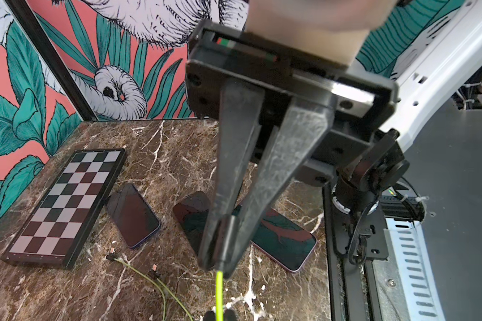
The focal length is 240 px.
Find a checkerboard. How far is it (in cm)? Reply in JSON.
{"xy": [48, 242], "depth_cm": 46.1}
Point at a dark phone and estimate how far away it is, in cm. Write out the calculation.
Pixel: (137, 224)
Edge pixels: (116, 225), (146, 204)
Size in pixels = √((146 - 116)² + (225 - 204)²) = 37 px
Real size ≈ 7.0 cm
Distance = focal length · real size / size in pixels = 240 · 7.0 / 37 = 45.4 cm
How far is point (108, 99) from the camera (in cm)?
78.6
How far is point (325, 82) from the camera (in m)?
0.112
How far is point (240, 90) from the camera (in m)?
0.110
